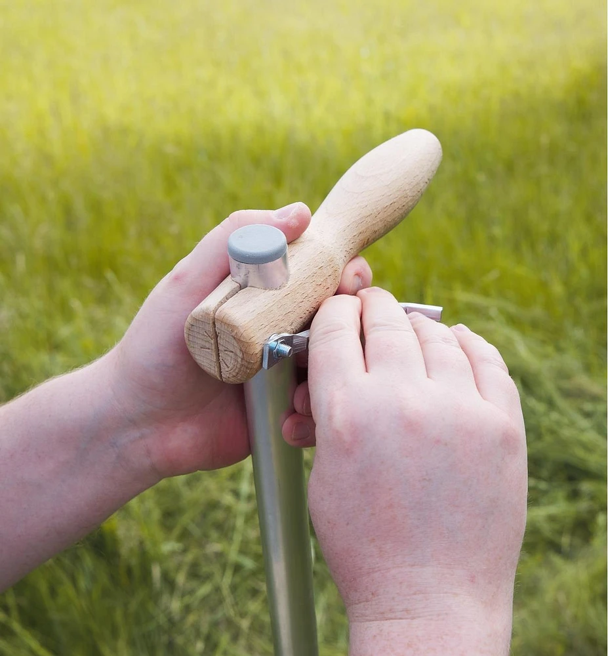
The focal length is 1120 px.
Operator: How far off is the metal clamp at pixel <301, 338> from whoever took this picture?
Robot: 53.4cm
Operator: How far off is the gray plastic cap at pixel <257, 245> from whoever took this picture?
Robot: 52.8cm
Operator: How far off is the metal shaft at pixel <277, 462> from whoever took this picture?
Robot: 58.5cm
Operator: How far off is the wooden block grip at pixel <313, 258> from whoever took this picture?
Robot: 57.1cm
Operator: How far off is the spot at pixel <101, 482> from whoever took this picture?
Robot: 65.4cm
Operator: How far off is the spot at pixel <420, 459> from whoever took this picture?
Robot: 48.5cm
